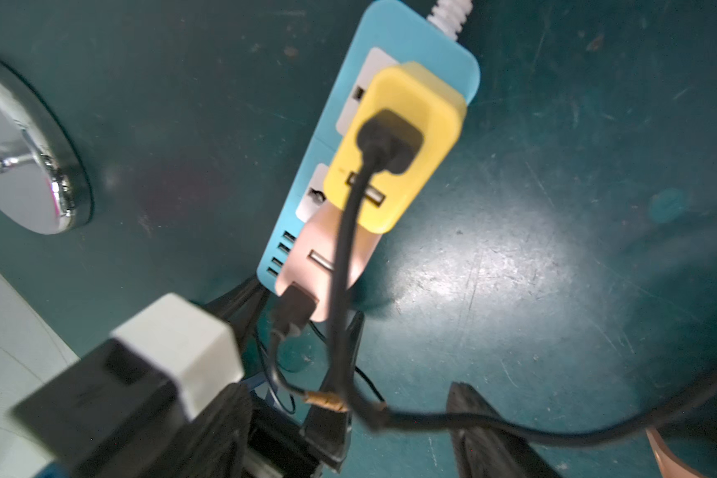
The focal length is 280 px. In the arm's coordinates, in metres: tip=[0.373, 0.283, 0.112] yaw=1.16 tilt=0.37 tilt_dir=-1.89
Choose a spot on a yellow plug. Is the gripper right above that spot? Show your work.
Yellow plug: pixel (406, 90)
Where the gripper would land: (395, 257)
Offset right in the picture ≈ 0.005 m
Offset up in the picture ≈ 0.088 m
Picture right, in the arm's axes = (cos(yaw), sin(yaw)) = (cos(1.16), sin(1.16)) = (0.399, 0.917)
Picture up, in the arm's axes = (-sin(yaw), cos(yaw)) = (-0.917, 0.399)
Move = offset right × picture right + offset up × picture up = 0.005 × (0.399, 0.917) + 0.088 × (-0.917, 0.399) = (-0.079, 0.040) m
New position = tip + move = (0.373, 0.283) + (-0.079, 0.040) = (0.294, 0.323) m
Distance to move = √((-0.079)² + 0.040²) = 0.089 m
Lined up (within 0.02 m)? 0.089 ≥ 0.02, so no
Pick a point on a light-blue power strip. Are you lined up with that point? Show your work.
Light-blue power strip: pixel (392, 30)
Where the gripper would land: (395, 257)
Offset right in the picture ≈ -0.007 m
Offset up in the picture ≈ 0.107 m
Picture right, in the arm's axes = (cos(yaw), sin(yaw)) = (cos(1.16), sin(1.16)) = (0.399, 0.917)
Picture up, in the arm's axes = (-sin(yaw), cos(yaw)) = (-0.917, 0.399)
Move = offset right × picture right + offset up × picture up = -0.007 × (0.399, 0.917) + 0.107 × (-0.917, 0.399) = (-0.101, 0.036) m
New position = tip + move = (0.373, 0.283) + (-0.101, 0.036) = (0.272, 0.319) m
Distance to move = √((-0.101)² + 0.036²) = 0.107 m
Lined up (within 0.02 m)? 0.107 ≥ 0.02, so no
